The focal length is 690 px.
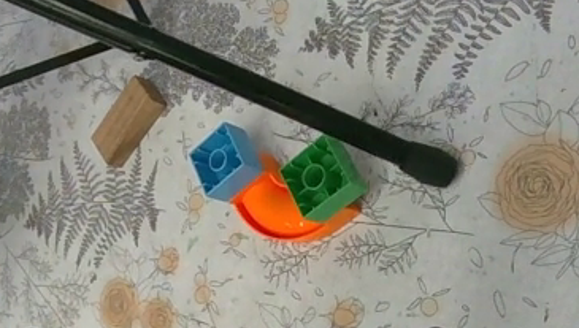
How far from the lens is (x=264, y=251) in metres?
0.408

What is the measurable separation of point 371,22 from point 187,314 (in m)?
0.209

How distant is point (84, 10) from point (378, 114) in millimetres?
162

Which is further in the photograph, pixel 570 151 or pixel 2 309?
pixel 2 309

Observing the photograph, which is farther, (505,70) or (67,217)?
(67,217)

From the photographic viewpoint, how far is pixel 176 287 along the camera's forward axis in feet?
1.453

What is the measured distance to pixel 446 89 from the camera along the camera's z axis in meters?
0.364

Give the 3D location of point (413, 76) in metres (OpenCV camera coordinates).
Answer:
(0.064, -0.045, 0.375)

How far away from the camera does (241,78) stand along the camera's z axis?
327 mm

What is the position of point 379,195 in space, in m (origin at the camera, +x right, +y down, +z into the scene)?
(0.048, 0.018, 0.372)

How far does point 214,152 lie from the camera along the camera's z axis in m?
0.395

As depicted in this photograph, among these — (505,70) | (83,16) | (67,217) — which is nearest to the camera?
(83,16)

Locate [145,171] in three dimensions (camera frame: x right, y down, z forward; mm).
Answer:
(-102, 6, 481)

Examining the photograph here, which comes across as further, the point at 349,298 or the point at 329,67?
the point at 329,67

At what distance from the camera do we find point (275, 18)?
439 millimetres

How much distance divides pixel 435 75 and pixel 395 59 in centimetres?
2.6

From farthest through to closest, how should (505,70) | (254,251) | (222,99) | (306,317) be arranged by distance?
(222,99) → (254,251) → (306,317) → (505,70)

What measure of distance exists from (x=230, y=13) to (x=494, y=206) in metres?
0.220

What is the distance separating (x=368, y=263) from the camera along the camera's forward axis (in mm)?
368

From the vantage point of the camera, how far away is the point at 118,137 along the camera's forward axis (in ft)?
1.584

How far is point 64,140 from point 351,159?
0.917ft

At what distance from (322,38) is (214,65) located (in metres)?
0.108

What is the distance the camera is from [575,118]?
0.324 metres
